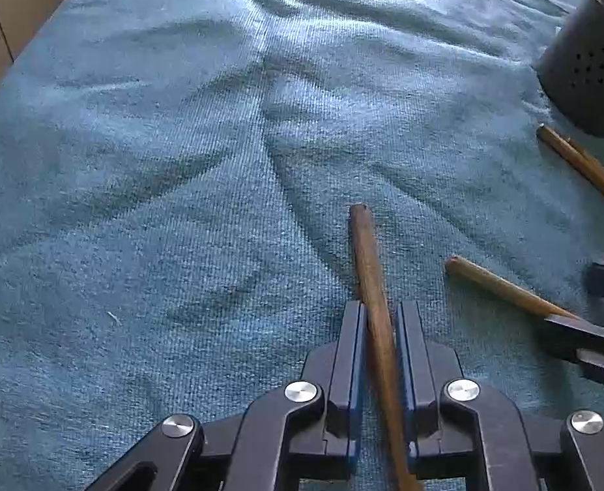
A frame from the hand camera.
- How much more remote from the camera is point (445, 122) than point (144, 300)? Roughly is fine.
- 0.05 m
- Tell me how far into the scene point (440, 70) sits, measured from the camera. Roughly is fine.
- 0.19 m
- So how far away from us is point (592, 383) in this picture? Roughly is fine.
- 0.13 m
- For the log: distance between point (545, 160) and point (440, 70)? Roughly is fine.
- 0.07 m
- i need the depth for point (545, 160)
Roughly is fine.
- 0.17 m
